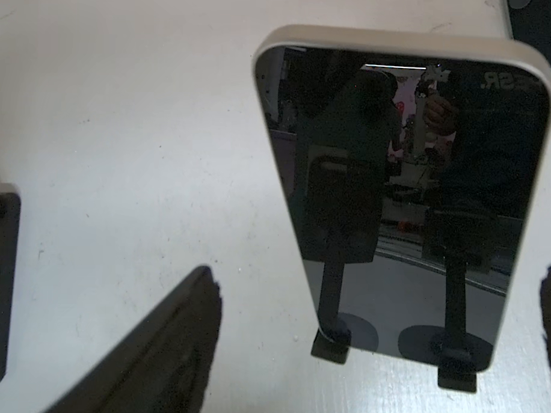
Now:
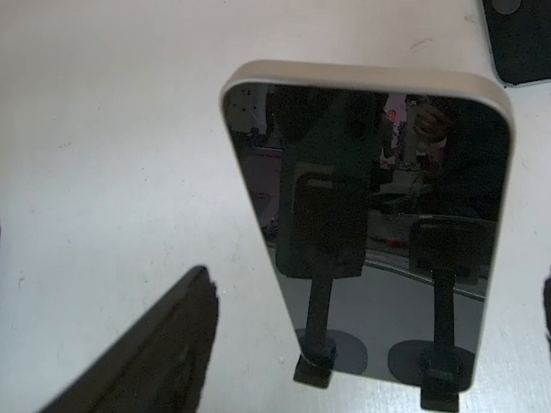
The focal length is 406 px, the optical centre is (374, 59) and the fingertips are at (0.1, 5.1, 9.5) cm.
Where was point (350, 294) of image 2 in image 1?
[361, 280]
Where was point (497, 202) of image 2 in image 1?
[518, 187]
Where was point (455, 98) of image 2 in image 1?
[490, 67]
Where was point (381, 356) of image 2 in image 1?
[391, 340]
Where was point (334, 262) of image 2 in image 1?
[346, 245]
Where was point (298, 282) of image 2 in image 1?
[310, 263]
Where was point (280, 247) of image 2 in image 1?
[295, 227]
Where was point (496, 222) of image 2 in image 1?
[526, 201]
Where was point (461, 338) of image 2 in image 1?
[472, 324]
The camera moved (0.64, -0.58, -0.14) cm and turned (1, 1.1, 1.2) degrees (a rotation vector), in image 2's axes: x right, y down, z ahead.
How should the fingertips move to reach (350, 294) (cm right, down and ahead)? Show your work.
In image 1: (361, 280)
Lens distortion: small
Corrected for the turn = (361, 280) rotated by (-1, -1.1, -1.2) degrees = (358, 290)
Parallax in x = 358 − 350 = 8 px, too small to triangulate
Depth by eye ≈ 13.9 cm
Right of the camera ≈ -0.8 cm
Down from the camera ≈ 7.5 cm
Offset = (right, down, depth) − fingertips = (-0.8, 7.5, 13.9) − (0.1, 5.1, 9.5) = (-0.9, 2.4, 4.4) cm
If I closed now, would that point be between the fingertips? no
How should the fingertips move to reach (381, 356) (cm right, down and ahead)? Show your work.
In image 1: (391, 340)
Lens distortion: small
Corrected for the turn = (391, 340) rotated by (-1, -1.1, -1.2) degrees = (389, 350)
Parallax in x = 389 − 381 = 8 px, too small to triangulate
Depth by eye ≈ 15.9 cm
Right of the camera ≈ 0.2 cm
Down from the camera ≈ 10.9 cm
Offset = (right, down, depth) − fingertips = (0.2, 10.9, 15.9) − (0.1, 5.1, 9.5) = (0.1, 5.8, 6.4) cm
If I closed now, would that point be between the fingertips? no
